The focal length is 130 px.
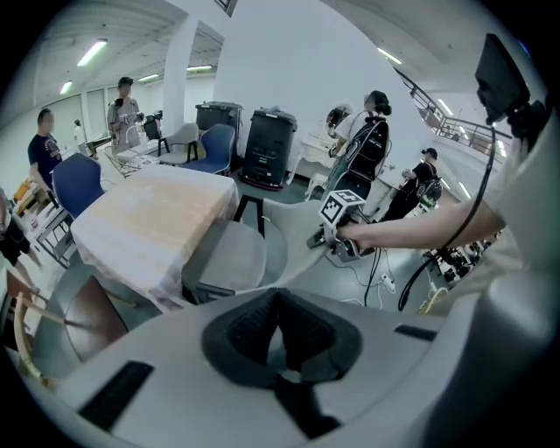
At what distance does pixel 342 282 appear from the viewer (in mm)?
1124

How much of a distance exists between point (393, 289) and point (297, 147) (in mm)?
2448

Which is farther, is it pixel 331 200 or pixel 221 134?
pixel 221 134

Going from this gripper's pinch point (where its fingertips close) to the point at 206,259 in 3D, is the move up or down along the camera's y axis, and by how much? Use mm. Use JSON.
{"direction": "down", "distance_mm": 102}

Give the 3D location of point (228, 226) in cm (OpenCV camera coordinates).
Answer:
(-27.0, 0.8, 70.8)

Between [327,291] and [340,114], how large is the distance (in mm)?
2454

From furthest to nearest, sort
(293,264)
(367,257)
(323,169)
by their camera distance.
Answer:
(323,169) → (367,257) → (293,264)

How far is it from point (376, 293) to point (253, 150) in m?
2.232

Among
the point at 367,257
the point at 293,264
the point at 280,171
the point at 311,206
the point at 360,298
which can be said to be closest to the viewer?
the point at 293,264

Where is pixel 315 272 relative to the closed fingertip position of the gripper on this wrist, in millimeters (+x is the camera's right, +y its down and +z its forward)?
(336, 383, 1030)

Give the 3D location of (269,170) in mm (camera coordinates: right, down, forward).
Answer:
(-117, -750, 1731)

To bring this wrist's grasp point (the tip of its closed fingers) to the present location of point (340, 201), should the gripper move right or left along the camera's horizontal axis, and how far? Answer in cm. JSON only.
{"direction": "right", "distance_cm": 12.9}

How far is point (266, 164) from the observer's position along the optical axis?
5.505ft

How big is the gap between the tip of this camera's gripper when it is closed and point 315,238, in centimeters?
26.6

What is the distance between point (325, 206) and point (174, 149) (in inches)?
80.13

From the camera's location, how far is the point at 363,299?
40.50 inches

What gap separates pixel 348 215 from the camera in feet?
0.921

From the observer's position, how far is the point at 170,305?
29.2cm

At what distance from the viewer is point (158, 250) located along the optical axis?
0.947 feet

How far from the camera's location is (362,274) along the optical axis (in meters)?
1.239

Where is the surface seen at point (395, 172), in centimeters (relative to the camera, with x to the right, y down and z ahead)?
(206.6, -91.0, 176.3)

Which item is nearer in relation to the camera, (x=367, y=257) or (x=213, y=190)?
(x=213, y=190)

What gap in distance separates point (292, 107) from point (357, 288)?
257.9cm

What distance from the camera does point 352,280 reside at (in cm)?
116.1

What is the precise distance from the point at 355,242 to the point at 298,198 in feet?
5.681

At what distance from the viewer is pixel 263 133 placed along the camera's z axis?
1.429 m
